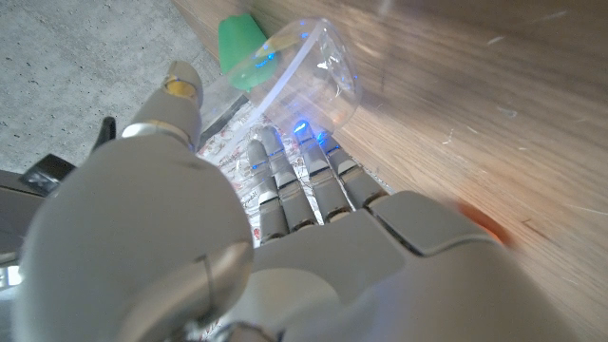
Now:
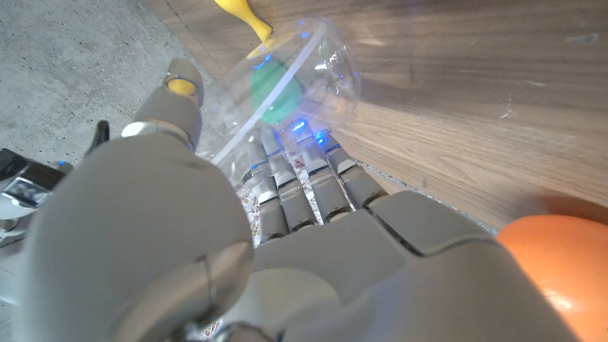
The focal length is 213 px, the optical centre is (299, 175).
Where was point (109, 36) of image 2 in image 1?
out of view
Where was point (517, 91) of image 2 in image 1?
[457, 129]
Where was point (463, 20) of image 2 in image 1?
[430, 60]
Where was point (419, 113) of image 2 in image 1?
[382, 117]
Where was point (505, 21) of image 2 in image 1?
[461, 76]
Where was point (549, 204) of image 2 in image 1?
[461, 209]
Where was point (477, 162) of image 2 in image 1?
[419, 168]
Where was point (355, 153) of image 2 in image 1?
hidden
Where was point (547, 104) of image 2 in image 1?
[475, 146]
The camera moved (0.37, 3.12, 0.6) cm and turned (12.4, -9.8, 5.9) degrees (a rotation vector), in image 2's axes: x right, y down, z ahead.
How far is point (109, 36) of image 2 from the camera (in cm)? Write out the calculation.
In image 1: out of view, so can't triangulate
Depth by eye ~ 58.2 cm
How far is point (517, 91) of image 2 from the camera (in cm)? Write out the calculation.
In image 1: (457, 129)
Lens distortion: small, but non-square pixels can throw off triangulation
Depth by eye ~ 11.5 cm
